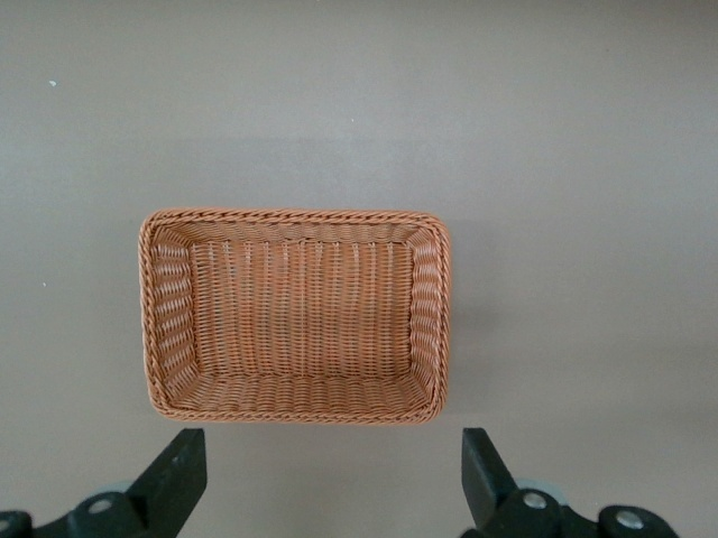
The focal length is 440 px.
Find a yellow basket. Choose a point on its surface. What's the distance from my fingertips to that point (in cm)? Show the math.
Where the fingertips would meet: at (335, 438), depth ≈ 16.4 cm
Yellow basket: at (285, 314), depth ≈ 53.7 cm
Ahead = object depth - fingertip depth = 53.7 - 16.4 = 37.3 cm
Right of the fingertips ≈ -8.5 cm
Down from the fingertips ≈ -1.2 cm
Total distance = √(ahead² + right² + down²) = √(37.3² + (-8.5)² + (-1.2)²) = 38.3 cm
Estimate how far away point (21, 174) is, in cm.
52.1
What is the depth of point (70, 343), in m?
0.544
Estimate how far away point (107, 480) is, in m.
0.563
